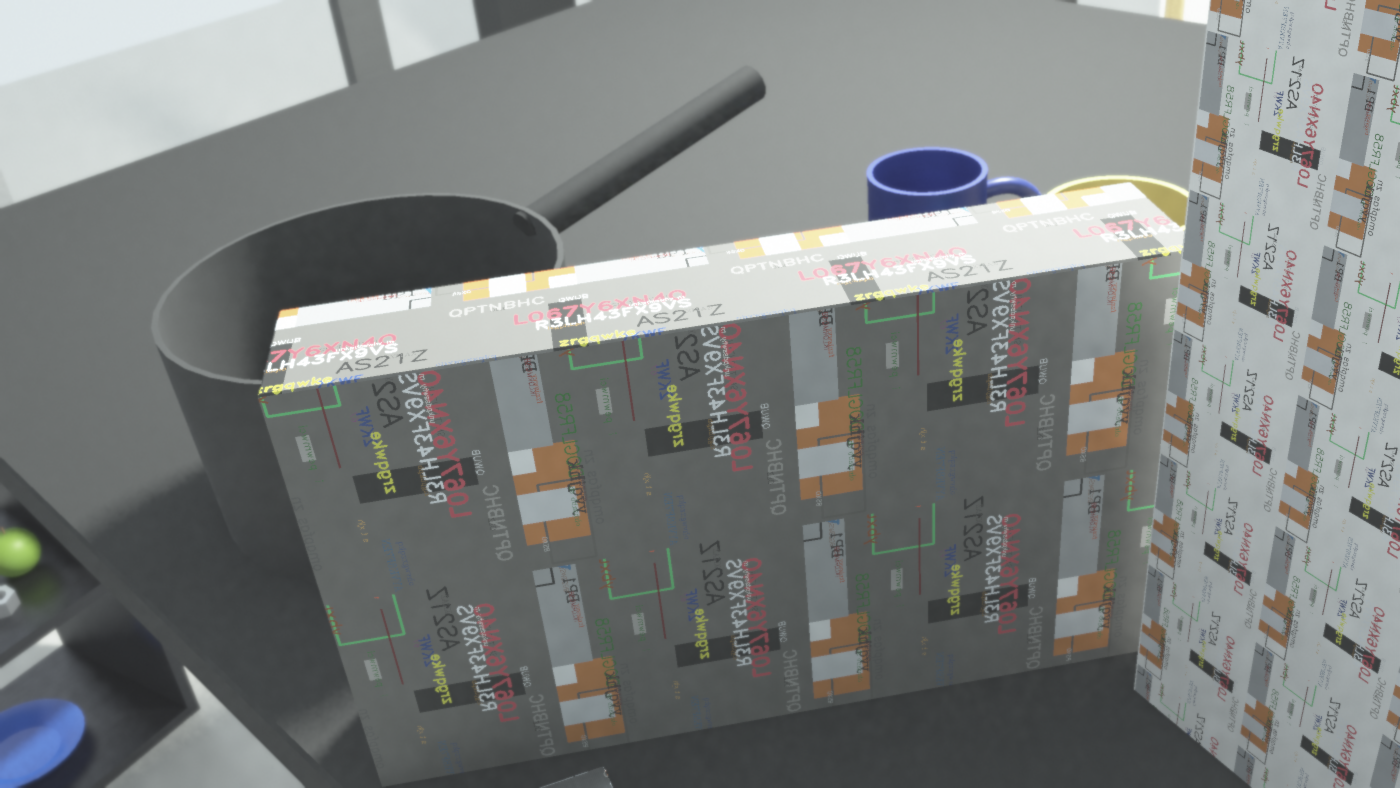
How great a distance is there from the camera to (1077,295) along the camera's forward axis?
0.46 metres

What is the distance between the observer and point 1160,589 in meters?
0.49

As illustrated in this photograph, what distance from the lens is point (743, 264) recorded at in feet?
1.56

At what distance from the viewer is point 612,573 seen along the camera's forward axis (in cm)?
48.7

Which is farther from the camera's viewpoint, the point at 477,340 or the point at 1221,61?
the point at 477,340

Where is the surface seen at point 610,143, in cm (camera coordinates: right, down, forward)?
(-7.3, -20.5, 109.0)

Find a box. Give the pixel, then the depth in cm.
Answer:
(731, 475), 47.2 cm

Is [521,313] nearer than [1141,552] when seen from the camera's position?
Yes

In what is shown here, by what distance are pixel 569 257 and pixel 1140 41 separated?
23.20 inches

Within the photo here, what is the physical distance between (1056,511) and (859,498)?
0.08m

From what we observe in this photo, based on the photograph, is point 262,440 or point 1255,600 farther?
point 262,440

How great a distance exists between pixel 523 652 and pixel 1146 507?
0.797 ft

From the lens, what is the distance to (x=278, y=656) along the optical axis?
0.60 m

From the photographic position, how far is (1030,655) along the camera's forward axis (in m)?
0.54

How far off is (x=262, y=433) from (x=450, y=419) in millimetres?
184

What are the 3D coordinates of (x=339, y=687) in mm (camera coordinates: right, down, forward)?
(-156, 127, 576)

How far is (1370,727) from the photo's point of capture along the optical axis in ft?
1.39

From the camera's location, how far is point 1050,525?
19.93 inches
